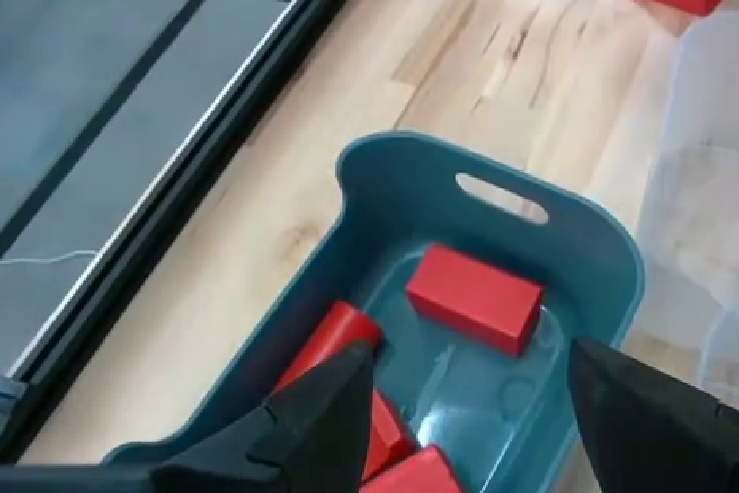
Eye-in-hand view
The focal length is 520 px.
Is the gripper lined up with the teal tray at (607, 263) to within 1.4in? No
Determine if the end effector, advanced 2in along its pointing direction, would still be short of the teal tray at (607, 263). Yes
